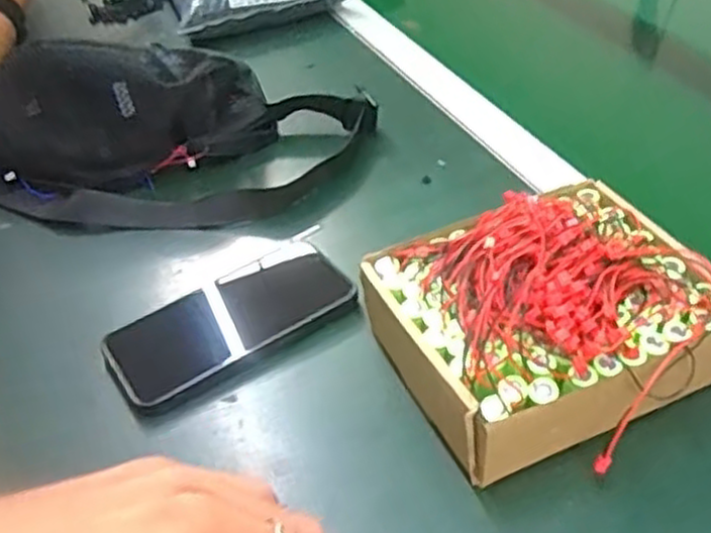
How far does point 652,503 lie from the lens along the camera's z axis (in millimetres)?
355

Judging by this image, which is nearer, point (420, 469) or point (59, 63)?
point (420, 469)

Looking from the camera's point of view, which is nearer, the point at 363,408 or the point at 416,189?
the point at 363,408

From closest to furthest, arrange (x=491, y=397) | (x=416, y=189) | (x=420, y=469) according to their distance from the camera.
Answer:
(x=491, y=397) → (x=420, y=469) → (x=416, y=189)

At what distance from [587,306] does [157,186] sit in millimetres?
376

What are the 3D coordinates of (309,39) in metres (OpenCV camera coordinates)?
(-0.048, -0.236, 0.802)

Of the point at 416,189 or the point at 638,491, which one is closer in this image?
the point at 638,491

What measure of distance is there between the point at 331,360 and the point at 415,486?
0.311ft

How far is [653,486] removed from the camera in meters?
0.360

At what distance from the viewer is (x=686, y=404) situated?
0.399 metres

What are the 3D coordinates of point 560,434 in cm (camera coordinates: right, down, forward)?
(9.9, 8.2, 36.8)

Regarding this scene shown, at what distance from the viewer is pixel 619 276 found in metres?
0.383

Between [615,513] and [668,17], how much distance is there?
1148mm

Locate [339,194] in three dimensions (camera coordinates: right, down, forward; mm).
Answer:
(-12, -54, 575)

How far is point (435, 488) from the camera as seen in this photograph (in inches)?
15.07

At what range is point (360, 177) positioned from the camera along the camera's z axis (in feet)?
1.934

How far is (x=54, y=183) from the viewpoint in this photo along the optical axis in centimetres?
60.1

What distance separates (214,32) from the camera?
2.609 ft

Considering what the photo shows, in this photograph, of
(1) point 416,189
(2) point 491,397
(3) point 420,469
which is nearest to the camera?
(2) point 491,397

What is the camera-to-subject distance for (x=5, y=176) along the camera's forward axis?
0.609m

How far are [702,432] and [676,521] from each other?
55mm

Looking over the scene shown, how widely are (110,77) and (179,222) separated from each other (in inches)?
4.71

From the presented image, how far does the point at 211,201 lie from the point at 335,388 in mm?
208
